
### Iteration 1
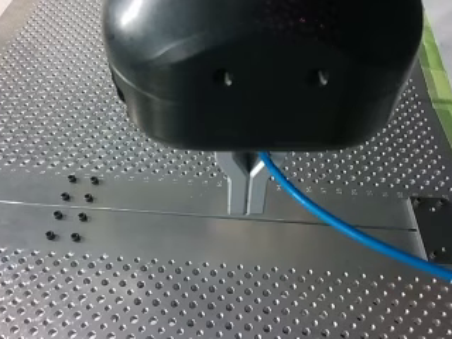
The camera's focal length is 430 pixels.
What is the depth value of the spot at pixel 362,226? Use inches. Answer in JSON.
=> {"value_in": 21.2}

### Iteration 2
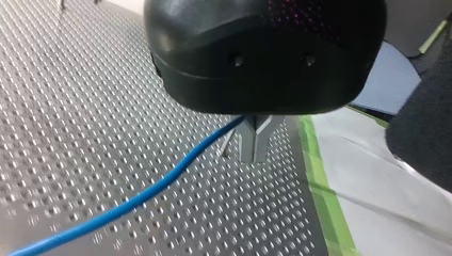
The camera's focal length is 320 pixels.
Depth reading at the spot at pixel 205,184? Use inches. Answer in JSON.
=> {"value_in": 17.1}
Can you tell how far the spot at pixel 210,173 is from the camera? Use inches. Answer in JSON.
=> {"value_in": 18.0}
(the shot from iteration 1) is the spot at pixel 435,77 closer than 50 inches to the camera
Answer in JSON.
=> {"value": true}
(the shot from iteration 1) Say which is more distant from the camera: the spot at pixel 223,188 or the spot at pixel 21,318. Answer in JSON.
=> {"value": "spot at pixel 223,188"}
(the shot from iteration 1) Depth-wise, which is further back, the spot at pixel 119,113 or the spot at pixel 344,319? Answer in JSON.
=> {"value": "spot at pixel 119,113"}
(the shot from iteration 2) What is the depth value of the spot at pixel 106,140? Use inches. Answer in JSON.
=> {"value_in": 16.9}
